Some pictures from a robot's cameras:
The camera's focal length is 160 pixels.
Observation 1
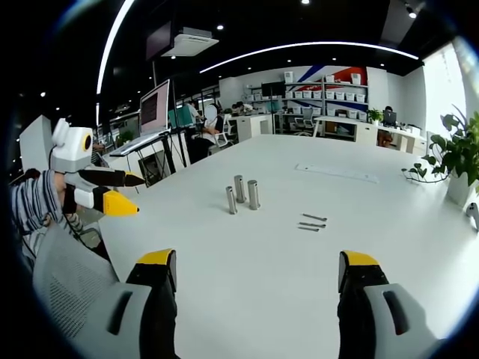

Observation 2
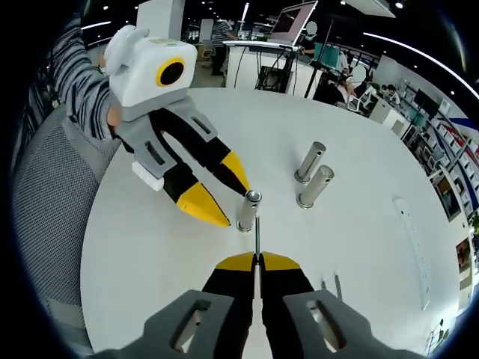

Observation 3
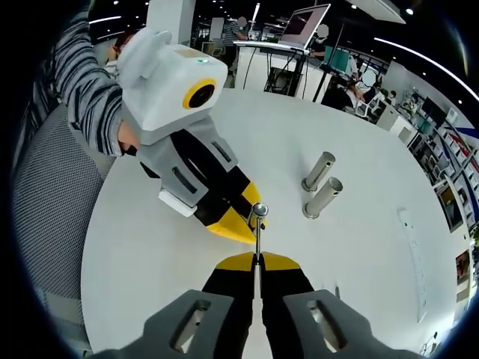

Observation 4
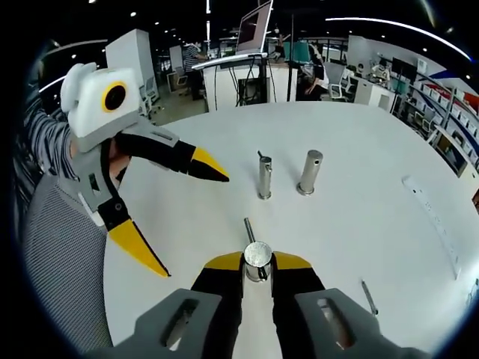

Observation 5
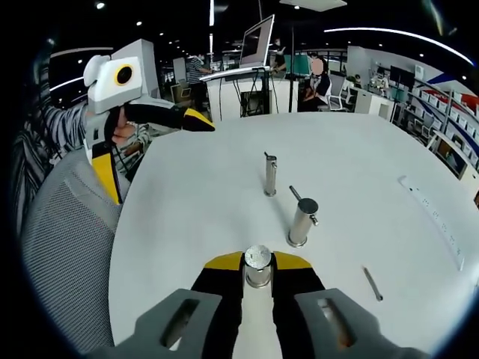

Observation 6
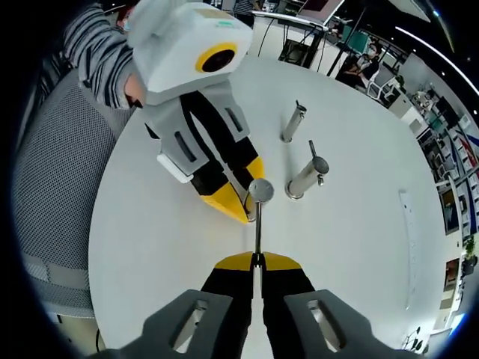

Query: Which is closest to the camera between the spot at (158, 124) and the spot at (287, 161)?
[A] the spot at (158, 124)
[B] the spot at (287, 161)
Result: A
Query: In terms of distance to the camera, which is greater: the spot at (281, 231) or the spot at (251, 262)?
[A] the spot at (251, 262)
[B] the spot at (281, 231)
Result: B
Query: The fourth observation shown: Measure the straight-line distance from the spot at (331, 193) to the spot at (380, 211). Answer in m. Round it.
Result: 0.1 meters
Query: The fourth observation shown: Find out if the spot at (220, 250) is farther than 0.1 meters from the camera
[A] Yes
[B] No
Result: A
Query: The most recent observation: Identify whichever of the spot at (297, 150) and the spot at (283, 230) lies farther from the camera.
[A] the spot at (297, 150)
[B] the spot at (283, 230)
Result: A
